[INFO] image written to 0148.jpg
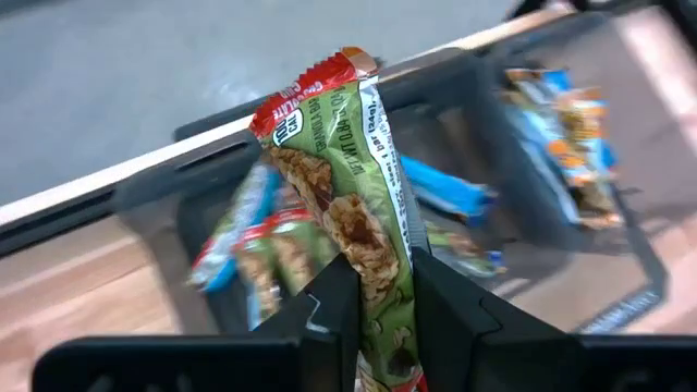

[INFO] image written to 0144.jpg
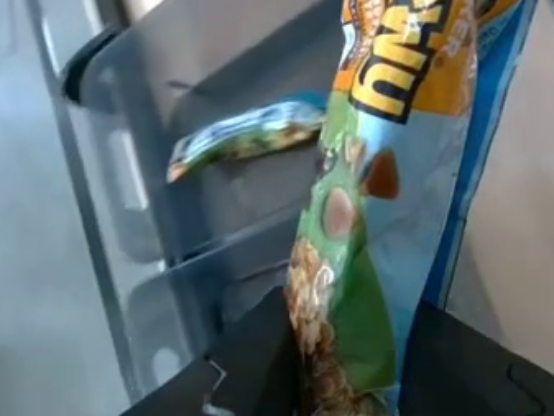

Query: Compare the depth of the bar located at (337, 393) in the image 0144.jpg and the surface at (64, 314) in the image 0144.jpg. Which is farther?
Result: the surface at (64, 314) in the image 0144.jpg
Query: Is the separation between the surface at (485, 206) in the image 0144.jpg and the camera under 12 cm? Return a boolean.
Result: false
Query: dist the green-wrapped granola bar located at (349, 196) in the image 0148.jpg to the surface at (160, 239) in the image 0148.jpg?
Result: 26.9 cm
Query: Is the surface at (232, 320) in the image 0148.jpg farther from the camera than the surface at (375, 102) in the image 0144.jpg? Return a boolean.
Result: true
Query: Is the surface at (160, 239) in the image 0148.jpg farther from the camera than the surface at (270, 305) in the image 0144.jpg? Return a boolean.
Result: true
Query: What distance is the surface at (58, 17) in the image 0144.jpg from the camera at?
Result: 52.0 cm
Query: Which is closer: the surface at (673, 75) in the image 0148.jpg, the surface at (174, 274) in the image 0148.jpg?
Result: the surface at (174, 274) in the image 0148.jpg
